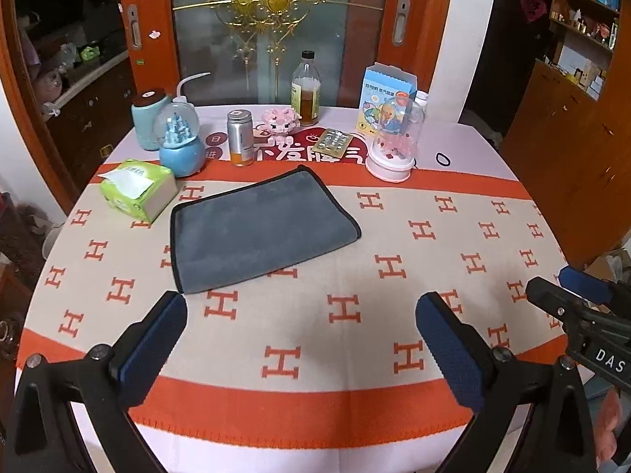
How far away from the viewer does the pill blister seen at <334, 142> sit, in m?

0.638

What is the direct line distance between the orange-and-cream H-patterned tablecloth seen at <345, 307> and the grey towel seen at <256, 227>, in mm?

190

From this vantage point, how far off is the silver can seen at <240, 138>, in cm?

52.1

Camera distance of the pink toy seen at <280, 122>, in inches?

23.3

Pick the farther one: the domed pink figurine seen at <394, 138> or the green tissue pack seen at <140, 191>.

domed pink figurine

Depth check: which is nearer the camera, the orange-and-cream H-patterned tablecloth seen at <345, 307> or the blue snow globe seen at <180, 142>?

orange-and-cream H-patterned tablecloth

